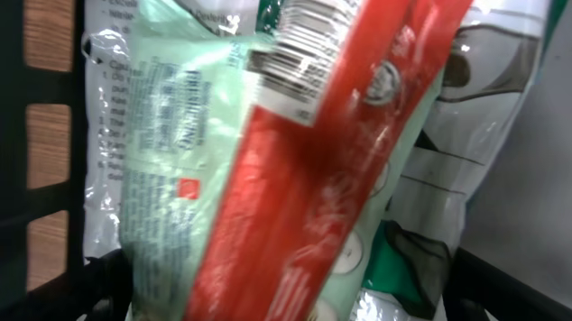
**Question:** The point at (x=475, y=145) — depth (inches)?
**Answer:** That's 3.1 in.

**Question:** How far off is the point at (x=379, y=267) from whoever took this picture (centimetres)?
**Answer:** 8.7 cm.

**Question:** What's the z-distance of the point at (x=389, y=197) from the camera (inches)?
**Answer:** I'd say 3.0 in.

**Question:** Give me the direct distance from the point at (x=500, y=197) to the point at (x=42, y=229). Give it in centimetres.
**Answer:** About 15.2 cm apart.

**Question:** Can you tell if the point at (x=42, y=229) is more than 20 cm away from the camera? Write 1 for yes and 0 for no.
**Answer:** 0

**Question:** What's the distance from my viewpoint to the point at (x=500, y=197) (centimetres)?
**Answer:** Close to 9.6 cm.

